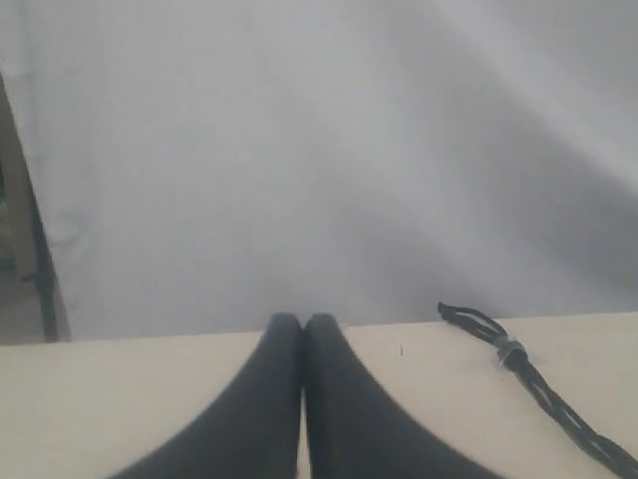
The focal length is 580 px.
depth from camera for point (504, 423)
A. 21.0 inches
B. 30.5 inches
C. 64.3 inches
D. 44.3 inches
A
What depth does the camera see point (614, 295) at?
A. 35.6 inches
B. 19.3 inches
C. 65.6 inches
A
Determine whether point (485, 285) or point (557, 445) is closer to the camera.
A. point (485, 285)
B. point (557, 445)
B
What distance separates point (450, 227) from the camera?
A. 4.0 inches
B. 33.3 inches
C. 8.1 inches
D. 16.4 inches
B
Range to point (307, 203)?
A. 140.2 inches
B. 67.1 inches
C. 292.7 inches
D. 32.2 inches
D
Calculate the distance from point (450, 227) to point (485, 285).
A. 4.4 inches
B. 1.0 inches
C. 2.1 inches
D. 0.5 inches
A
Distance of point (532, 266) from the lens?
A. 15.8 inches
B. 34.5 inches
B
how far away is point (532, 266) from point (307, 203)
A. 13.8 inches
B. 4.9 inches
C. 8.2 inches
A
